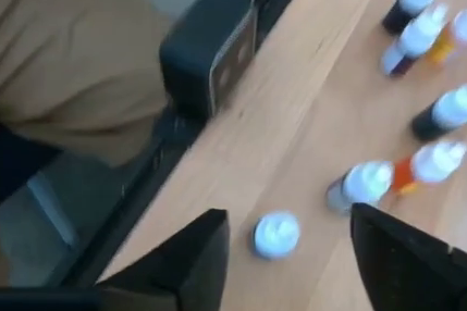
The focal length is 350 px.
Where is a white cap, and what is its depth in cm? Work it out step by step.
Position in the image: (275, 234)
Edge pixels: (277, 211), (277, 258)
Apparent span = 258 - 211 = 47 px
True span ≈ 1.9 cm
Depth = focal length × true span / apparent span = 350 × 1.9 / 47 = 14.1 cm
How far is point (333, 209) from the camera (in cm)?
18.7
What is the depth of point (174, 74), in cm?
15.5
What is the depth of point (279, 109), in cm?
20.1
